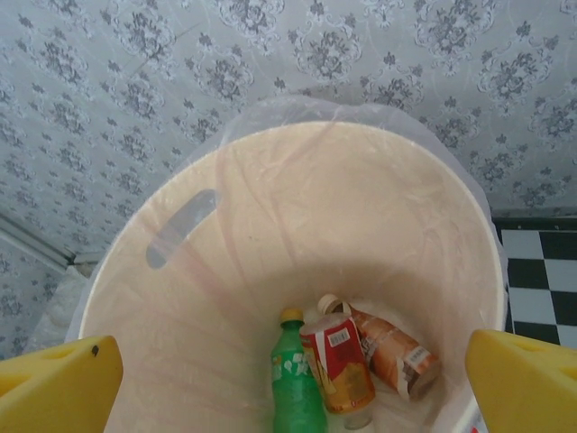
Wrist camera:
Which is closest to the camera between pixel column 288, row 227 and pixel column 239, row 178?
A: pixel column 239, row 178
B: pixel column 288, row 227
Answer: A
how far between pixel column 455, row 199 and pixel column 154, row 327
A: 0.9 inches
B: 4.5 inches
C: 9.9 inches
D: 2.0 inches
Answer: C
Give the 3D distance separating pixel column 239, row 178 and pixel column 286, row 246.
A: 4.5 inches
B: 1.2 inches
C: 0.6 inches
D: 2.3 inches
Answer: A
Is the distance from the camera to pixel column 286, row 246 greater than the distance to pixel column 455, row 199?
A: No
B: Yes
Answer: B
